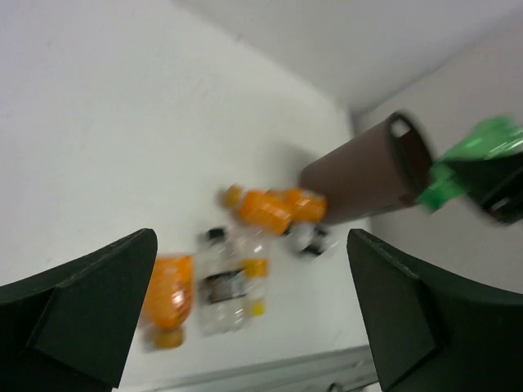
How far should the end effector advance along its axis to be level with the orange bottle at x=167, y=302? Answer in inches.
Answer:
Approx. 2.6 inches
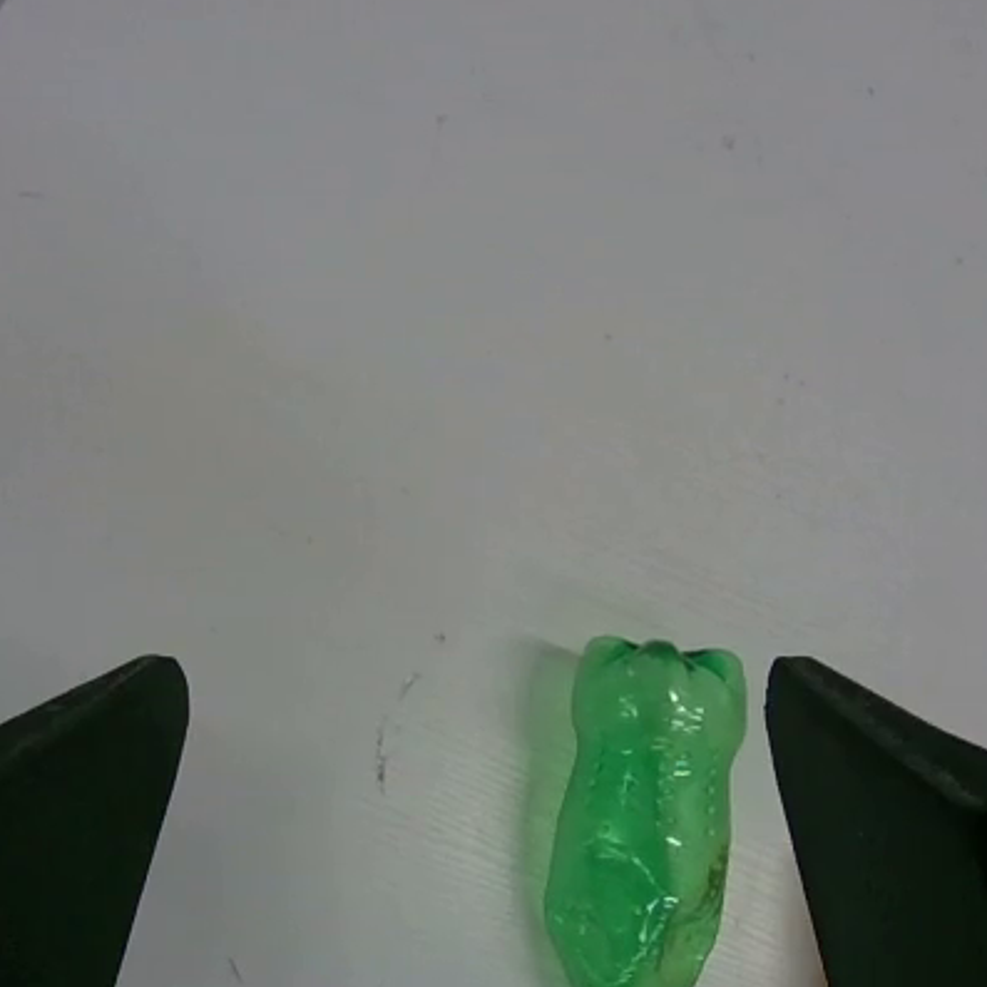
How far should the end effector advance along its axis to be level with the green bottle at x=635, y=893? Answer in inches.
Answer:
Approx. 1.4 inches
